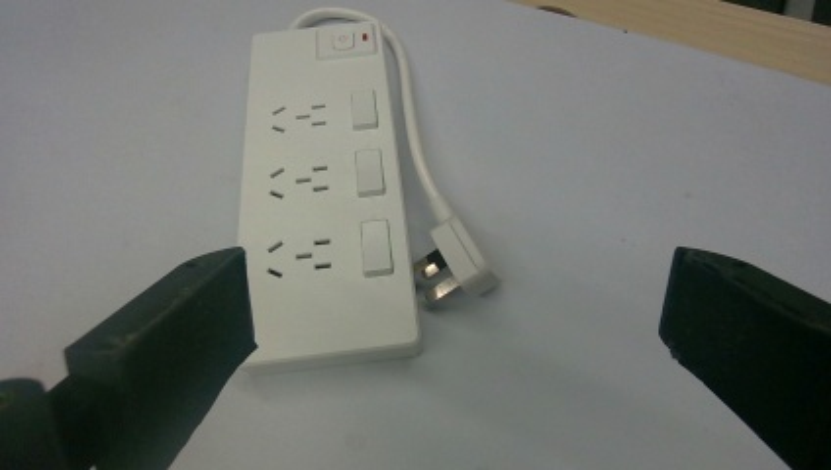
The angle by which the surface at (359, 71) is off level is 2°.
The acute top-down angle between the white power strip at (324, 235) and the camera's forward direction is 3°.
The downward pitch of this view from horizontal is 65°.
